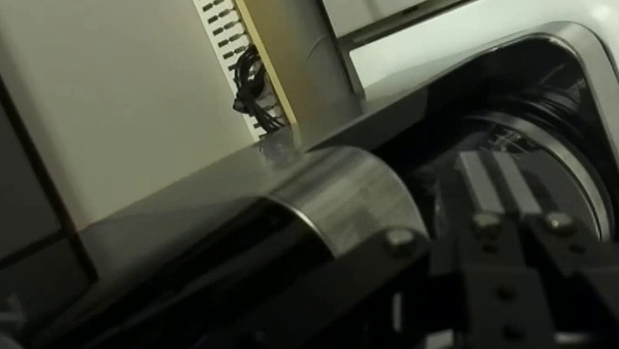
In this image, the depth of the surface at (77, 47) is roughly 55.3 centimeters.
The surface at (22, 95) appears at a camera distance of 52.1 centimeters.
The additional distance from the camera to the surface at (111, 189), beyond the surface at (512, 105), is 17.6 centimeters.
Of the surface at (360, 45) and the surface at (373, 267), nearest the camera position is the surface at (373, 267).
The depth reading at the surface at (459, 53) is 44.8 centimeters.
